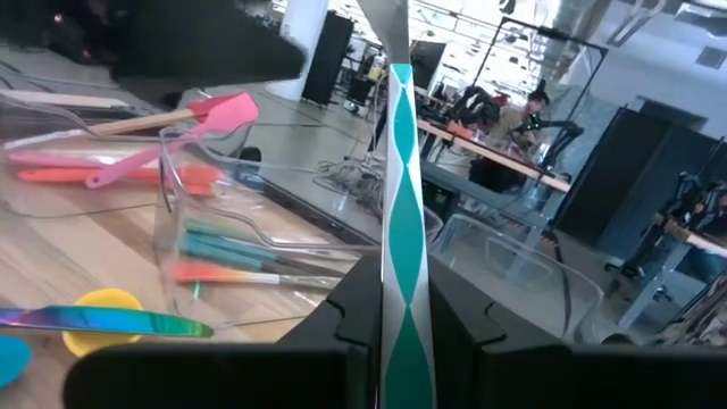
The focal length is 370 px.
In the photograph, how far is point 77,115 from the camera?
0.518 metres

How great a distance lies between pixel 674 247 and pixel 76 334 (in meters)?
4.084

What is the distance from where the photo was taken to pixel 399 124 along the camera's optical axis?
0.111 meters

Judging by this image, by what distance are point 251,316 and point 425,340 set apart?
0.269 m

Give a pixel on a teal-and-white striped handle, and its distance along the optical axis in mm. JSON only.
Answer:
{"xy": [398, 215], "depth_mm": 93}

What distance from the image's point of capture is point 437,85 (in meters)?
3.924

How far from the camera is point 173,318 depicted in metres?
0.254

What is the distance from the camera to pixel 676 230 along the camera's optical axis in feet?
9.744

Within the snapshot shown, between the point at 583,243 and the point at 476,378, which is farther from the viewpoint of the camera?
the point at 583,243

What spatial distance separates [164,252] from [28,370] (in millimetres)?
131

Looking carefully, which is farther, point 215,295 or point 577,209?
point 577,209

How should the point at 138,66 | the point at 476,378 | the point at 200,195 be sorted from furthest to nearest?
1. the point at 200,195
2. the point at 138,66
3. the point at 476,378

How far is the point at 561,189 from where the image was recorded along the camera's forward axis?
281.1 centimetres

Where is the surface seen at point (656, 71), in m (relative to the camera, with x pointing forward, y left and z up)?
(3.771, -2.998, 1.384)

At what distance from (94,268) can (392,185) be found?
30.3 centimetres

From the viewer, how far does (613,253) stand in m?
4.062

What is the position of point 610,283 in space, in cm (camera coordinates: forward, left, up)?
(366.0, -245.5, -77.2)

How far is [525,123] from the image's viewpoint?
133.92 inches
